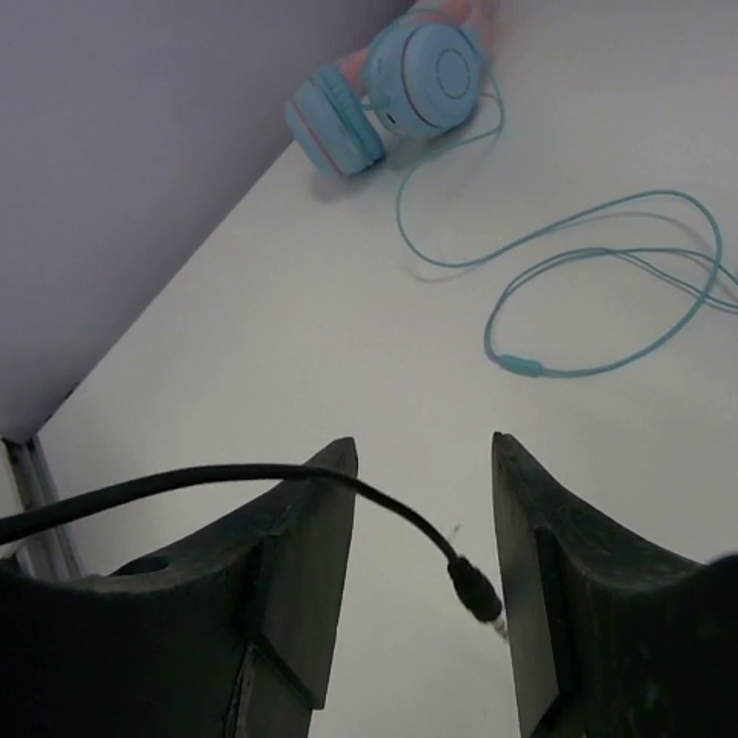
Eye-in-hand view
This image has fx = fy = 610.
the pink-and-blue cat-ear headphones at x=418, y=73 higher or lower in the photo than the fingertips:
higher
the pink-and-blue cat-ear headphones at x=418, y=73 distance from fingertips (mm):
339
